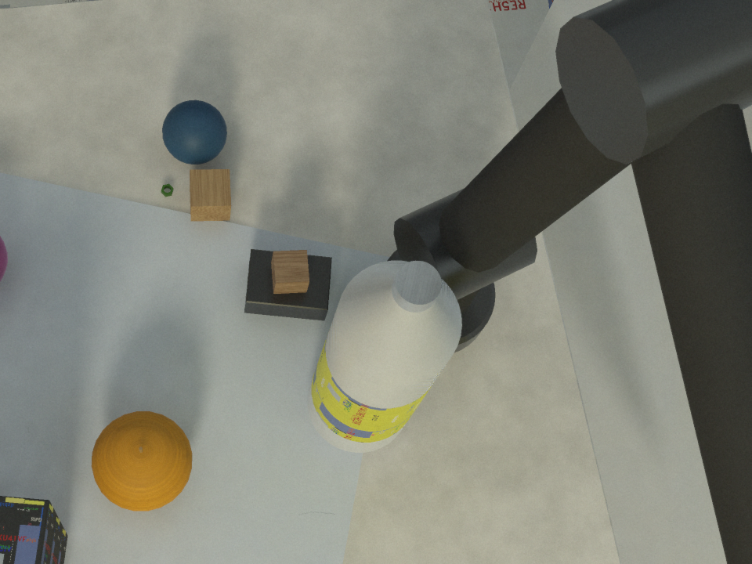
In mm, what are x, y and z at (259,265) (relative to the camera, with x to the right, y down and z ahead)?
(-99, -14, 1142)

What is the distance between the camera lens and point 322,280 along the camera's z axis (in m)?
1.145

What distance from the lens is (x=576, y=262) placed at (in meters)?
1.464

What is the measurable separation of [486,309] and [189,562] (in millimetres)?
326

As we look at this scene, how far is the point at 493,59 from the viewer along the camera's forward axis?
50.29 inches

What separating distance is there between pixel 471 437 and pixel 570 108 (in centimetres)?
50.5

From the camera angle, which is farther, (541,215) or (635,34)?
(541,215)

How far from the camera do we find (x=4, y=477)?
108.5 centimetres

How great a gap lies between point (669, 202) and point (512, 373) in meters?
0.521

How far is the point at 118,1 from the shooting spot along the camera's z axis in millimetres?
1243

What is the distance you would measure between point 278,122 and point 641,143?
0.622 meters

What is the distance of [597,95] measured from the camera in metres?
0.667

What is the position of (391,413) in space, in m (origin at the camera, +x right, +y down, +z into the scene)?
(0.011, 0.099, 1.006)

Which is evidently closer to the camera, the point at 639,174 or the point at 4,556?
the point at 639,174

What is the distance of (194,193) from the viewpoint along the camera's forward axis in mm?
1152

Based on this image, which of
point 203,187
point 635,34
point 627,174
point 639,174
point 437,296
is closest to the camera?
point 635,34

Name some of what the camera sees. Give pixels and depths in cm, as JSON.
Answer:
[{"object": "block", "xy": [287, 301], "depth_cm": 113.4}]

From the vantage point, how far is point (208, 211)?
116.2cm
